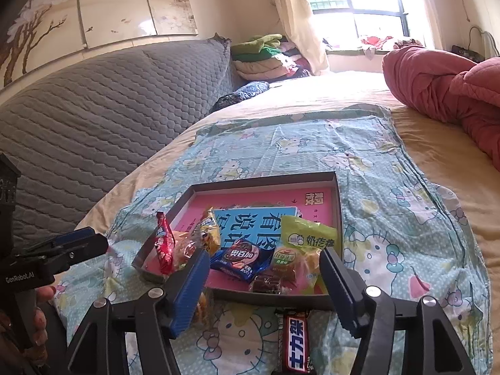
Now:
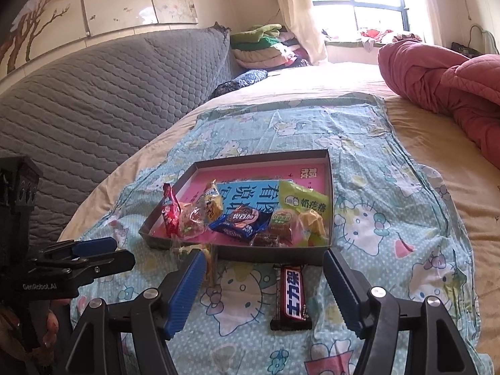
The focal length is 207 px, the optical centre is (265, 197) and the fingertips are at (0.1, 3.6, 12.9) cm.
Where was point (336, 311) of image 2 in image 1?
[343, 364]
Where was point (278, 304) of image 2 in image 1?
[280, 356]
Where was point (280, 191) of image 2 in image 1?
[283, 226]
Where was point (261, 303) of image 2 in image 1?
[262, 351]
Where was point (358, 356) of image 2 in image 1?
out of view
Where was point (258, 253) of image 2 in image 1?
[258, 298]
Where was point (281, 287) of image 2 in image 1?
[283, 338]
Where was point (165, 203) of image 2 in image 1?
[158, 234]
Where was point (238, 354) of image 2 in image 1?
out of view
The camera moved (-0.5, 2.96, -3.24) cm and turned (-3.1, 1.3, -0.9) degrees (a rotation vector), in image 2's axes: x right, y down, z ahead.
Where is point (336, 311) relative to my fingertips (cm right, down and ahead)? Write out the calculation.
In image 1: (343, 364)
Lens distortion: too large to triangulate
Depth by eye ≈ 16.9 cm
Right of the camera ≈ 6.8 cm
Down from the camera ≈ 10.9 cm
Offset = (right, down, depth) - fingertips = (6.8, 10.9, 16.9) - (0.1, 3.6, 12.9) = (6.7, 7.3, 4.0) cm
If I closed now, would that point be between the fingertips? no
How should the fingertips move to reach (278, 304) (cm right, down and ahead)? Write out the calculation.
In image 1: (280, 356)
Lens distortion: too large to triangulate
Depth by eye ≈ 18.9 cm
Right of the camera ≈ 1.2 cm
Down from the camera ≈ 10.8 cm
Offset = (right, down, depth) - fingertips = (1.2, 10.8, 18.9) - (0.1, 3.6, 12.9) = (1.1, 7.2, 6.0) cm
If I closed now, would that point be between the fingertips? no
